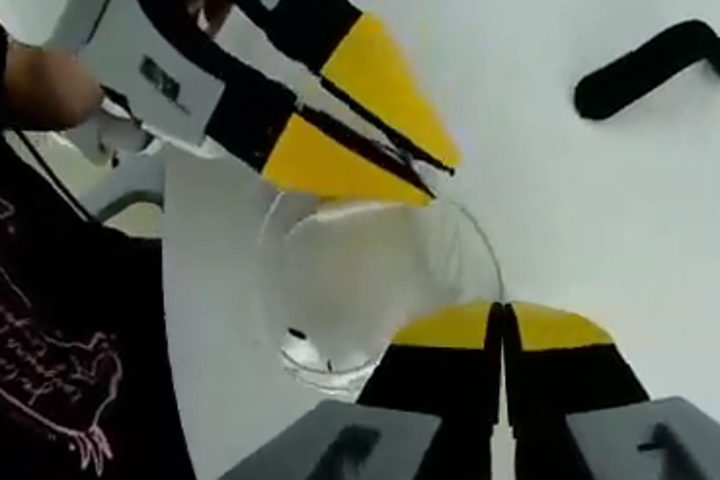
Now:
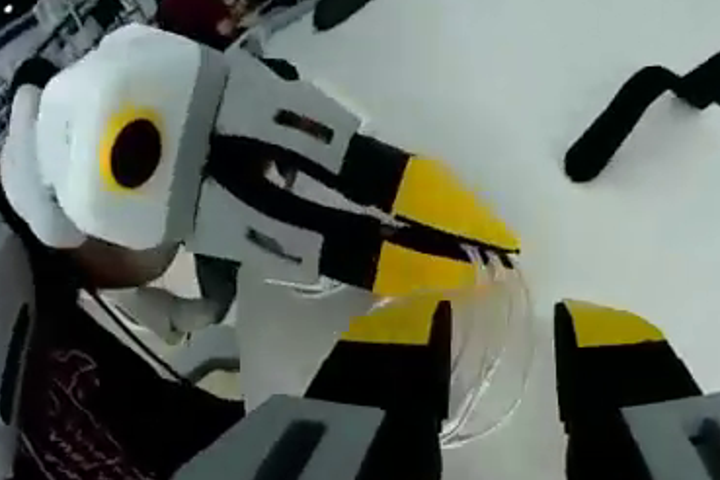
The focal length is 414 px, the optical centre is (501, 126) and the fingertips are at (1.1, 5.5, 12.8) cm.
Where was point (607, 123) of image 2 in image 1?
[633, 65]
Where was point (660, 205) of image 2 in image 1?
[665, 173]
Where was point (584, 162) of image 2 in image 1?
[597, 99]
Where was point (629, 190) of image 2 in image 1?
[636, 142]
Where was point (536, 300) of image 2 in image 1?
[485, 234]
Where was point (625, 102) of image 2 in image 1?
[658, 50]
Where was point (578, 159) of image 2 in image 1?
[591, 92]
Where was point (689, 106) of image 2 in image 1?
[719, 77]
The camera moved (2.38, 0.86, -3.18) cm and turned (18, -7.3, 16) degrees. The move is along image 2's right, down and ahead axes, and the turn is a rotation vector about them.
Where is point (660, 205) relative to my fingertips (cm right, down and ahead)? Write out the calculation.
In image 1: (665, 173)
Lens distortion: small
With the camera's turn undone = (665, 173) rotated by (-18, 7.3, -16) degrees = (772, 256)
Parallax in x = 772 - 660 = 112 px
Pixels from centre = 772 - 501 = 271 px
Depth = (focal length * move right - pixels from centre * move ahead) / parallax = (414 * 2.38 - 271 * (-3.18)) / 112 = (985.32 - (-861.78)) / 112 = 1847.1 / 112 = 16.5 cm
Right of the camera ~ 6.8 cm
Down from the camera ~ 3.4 cm
Offset = (right, down, depth) - fingertips = (6.8, 3.4, 16.5) - (1.1, 5.5, 12.8) = (5.7, -2.1, 3.7) cm
Would closing now pinch that exact spot? no
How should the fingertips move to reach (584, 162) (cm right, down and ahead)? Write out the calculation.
In image 1: (597, 99)
Lens distortion: small
With the camera's turn undone = (597, 99) rotated by (-18, 7.3, -16) degrees = (664, 196)
Parallax in x = 664 - 584 = 80 px
Pixels from centre = 664 - 501 = 163 px
Depth = (focal length * move right - pixels from centre * move ahead) / parallax = (414 * 2.38 - 163 * (-3.18)) / 80 = (985.32 - (-518.34)) / 80 = 1503.66 / 80 = 18.8 cm
Right of the camera = (x - centre x) * depth / focal length = (584 - 501) * 18.8 / 414 = 3.8 cm
Down from the camera = (y - centre y) * depth / focal length = (162 - 126) * 18.8 / 414 = 1.6 cm
Offset = (right, down, depth) - fingertips = (3.8, 1.6, 18.8) - (1.1, 5.5, 12.8) = (2.7, -3.9, 6.0) cm
Would closing now pinch that exact spot? no
